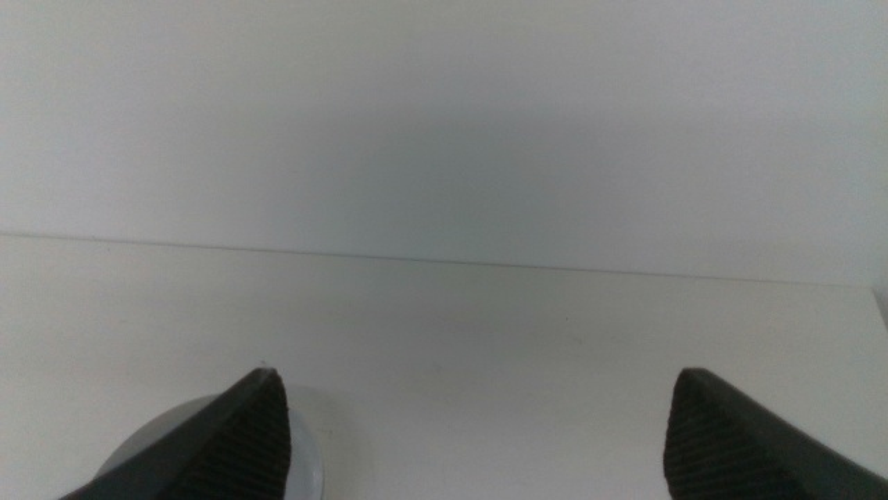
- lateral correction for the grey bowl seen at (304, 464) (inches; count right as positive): -4.6
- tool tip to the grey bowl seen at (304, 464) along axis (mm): 315
